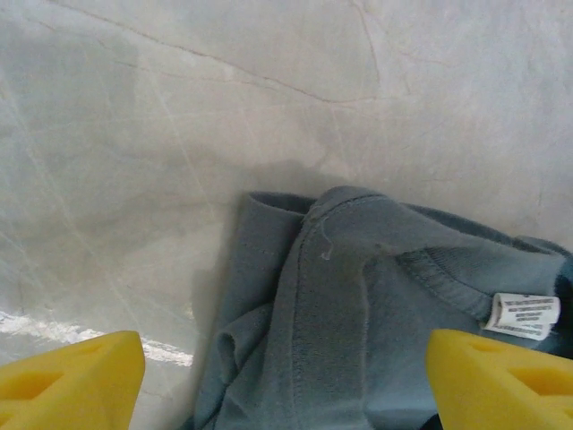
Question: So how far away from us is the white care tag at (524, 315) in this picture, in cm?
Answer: Roughly 13.0 centimetres from the viewpoint.

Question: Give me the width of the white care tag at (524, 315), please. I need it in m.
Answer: I'd put it at 0.017 metres.

